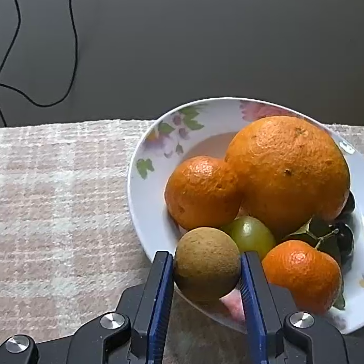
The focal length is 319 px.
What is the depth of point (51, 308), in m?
0.136
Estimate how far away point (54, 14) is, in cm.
38.0
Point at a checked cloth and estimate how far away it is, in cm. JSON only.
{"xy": [7, 206], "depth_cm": 16.6}
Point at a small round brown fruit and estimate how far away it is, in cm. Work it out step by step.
Position in the image: (206, 262)
Endpoints: (174, 264), (240, 269)
Span in pixels = sqrt((240 - 174)^2 + (269 - 264)^2) = 66 px
Real span ≈ 2.4 cm
Distance from the camera = focal length * real span / span in pixels = 319 * 2.4 / 66 = 11.6 cm
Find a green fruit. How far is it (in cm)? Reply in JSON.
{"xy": [253, 233], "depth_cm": 15.1}
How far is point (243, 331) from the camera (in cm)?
12.0
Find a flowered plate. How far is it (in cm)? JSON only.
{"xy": [155, 145], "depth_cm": 18.7}
